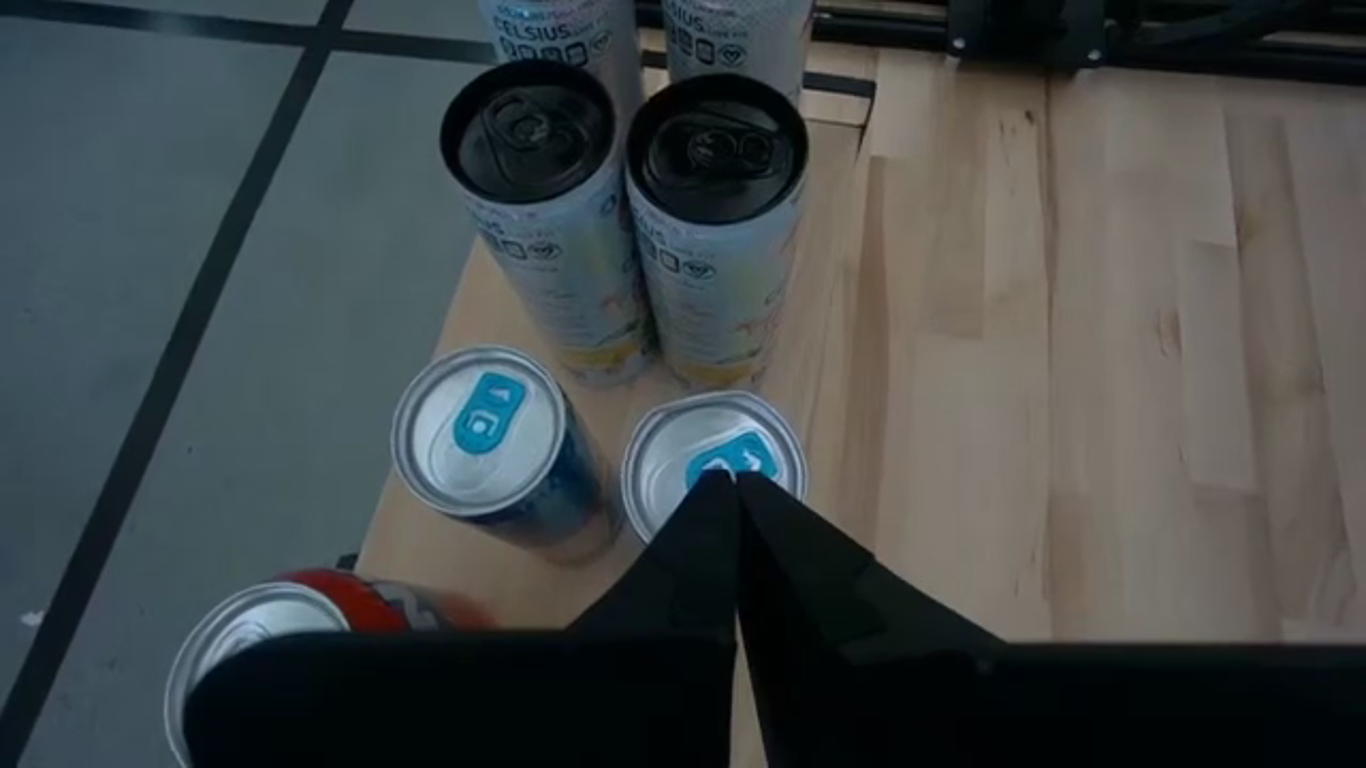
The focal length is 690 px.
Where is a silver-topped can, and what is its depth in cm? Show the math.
Location: (718, 429)
Edges: (622, 483), (794, 433)
Size in pixels = sqrt((794 - 622)^2 + (483 - 433)^2) = 179 px
Real size: about 5.1 cm
Depth = focal length * real size / size in pixels = 690 * 5.1 / 179 = 19.7 cm
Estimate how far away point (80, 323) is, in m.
1.51
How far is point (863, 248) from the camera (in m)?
0.53
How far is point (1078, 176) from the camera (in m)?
0.55
